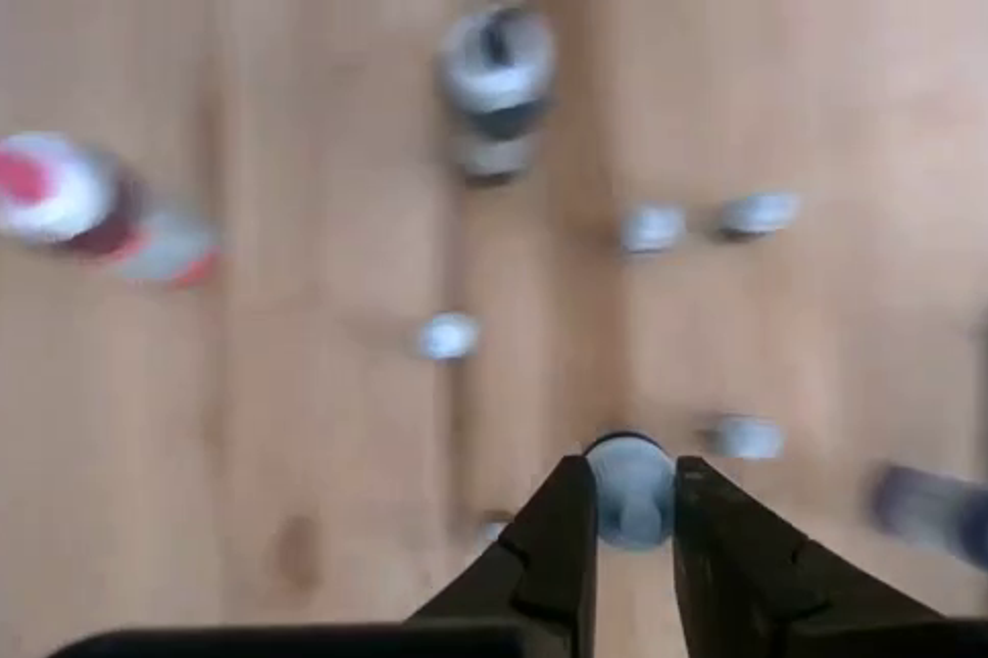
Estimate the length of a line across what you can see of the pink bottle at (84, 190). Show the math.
Physical span ~ 3.3 cm
Endpoints: (62, 250), (99, 153)
Span in pixels = sqrt((99 - 62)**2 + (250 - 153)**2) = 104 px
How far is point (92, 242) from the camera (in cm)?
20.7
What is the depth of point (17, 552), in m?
0.268
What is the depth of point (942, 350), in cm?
33.2
